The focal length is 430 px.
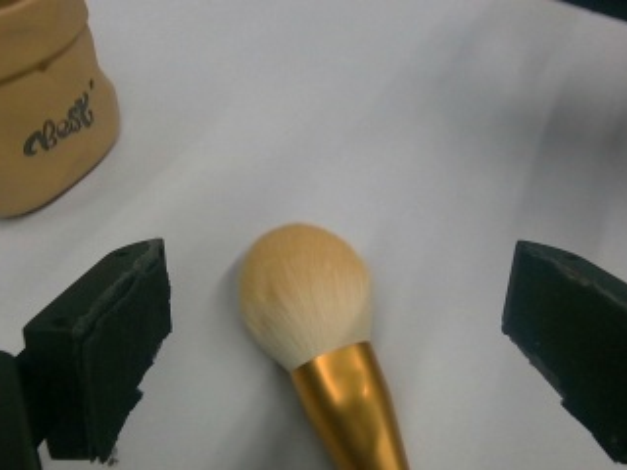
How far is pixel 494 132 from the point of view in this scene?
24.2cm

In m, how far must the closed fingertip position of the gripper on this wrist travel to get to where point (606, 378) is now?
0.06

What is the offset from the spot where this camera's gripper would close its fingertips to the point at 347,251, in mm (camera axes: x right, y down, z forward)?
(6, -2, 38)

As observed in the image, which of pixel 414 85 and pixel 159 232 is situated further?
pixel 414 85

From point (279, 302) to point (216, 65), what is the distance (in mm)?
168

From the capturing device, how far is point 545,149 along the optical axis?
23.9 centimetres

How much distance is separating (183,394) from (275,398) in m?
0.03

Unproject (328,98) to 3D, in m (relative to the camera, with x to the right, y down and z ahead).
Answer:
(0.008, -0.077, 0.241)

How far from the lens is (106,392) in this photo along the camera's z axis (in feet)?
0.21

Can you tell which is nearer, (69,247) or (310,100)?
(69,247)

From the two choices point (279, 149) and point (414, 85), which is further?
point (414, 85)

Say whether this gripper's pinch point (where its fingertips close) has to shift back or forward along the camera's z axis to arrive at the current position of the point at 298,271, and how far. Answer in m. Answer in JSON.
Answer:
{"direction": "forward", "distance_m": 0.027}

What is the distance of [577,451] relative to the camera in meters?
0.15

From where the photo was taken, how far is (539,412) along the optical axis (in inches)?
6.24

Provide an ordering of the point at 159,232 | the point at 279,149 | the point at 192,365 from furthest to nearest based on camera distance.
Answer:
the point at 279,149
the point at 159,232
the point at 192,365

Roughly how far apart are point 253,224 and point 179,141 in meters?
0.06

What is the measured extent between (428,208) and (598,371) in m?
0.15

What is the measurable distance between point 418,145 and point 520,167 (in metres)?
0.06

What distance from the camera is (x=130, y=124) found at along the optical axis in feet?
0.69

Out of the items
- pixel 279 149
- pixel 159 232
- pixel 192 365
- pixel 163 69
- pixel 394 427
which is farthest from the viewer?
pixel 163 69

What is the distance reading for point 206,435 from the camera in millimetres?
139

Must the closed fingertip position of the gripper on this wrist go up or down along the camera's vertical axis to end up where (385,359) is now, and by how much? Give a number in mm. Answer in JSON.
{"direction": "down", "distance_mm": 40}

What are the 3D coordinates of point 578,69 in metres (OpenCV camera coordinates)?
(0.176, -0.110, 0.286)

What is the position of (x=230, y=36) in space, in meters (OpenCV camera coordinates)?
(-0.052, -0.124, 0.263)

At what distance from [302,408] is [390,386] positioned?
0.03m

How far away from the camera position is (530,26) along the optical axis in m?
0.31

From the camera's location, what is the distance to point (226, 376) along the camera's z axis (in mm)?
150
